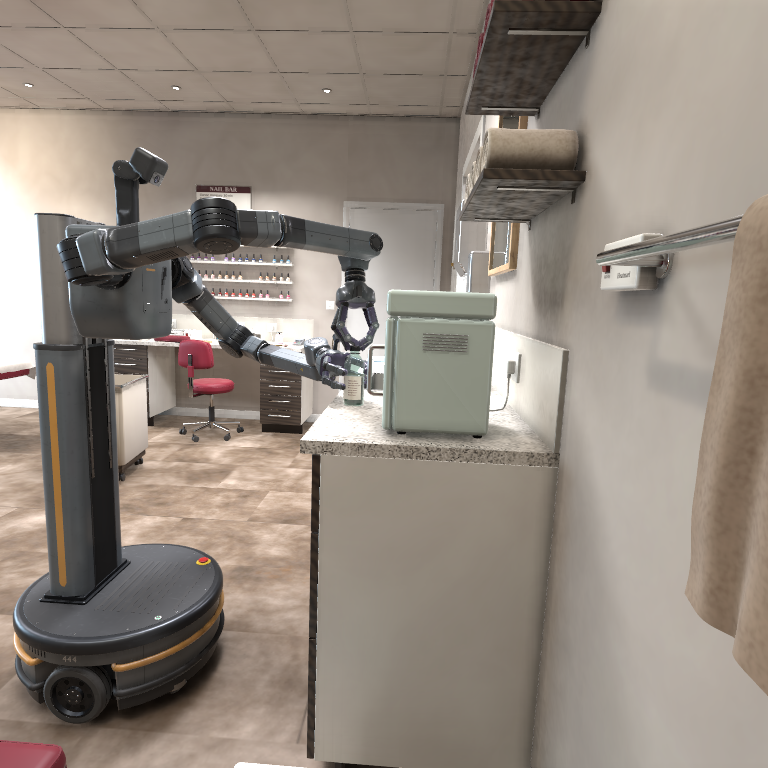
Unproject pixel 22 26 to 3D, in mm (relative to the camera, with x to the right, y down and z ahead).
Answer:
(-2250, -2225, 3289)

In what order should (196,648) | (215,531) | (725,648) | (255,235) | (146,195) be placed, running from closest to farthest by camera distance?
1. (725,648)
2. (255,235)
3. (196,648)
4. (215,531)
5. (146,195)

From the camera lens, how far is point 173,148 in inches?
187.64

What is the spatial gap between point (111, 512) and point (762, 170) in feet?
5.997

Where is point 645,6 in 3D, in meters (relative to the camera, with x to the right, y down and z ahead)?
(0.389, -0.561, 0.785)

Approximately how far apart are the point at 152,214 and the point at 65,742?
176.13 inches

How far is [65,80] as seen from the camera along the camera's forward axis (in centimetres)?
411.9

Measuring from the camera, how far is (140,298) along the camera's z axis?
1.453 metres

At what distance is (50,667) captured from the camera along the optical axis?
1.484 meters

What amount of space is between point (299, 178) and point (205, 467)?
270.1 centimetres

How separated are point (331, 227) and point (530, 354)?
0.610 metres

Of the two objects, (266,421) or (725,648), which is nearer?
(725,648)

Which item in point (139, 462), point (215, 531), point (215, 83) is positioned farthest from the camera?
point (215, 83)

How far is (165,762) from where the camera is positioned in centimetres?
134.8

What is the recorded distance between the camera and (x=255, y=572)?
2.289 metres

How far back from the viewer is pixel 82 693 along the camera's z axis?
1442 mm

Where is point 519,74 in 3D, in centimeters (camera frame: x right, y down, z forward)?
(32.3, -73.9, 126.1)

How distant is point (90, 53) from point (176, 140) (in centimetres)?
113.8

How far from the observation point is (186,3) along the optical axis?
295.3cm

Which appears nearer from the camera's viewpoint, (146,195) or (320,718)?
(320,718)

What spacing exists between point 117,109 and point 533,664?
17.762 feet

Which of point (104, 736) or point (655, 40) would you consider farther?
point (104, 736)

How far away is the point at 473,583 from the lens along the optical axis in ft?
3.849
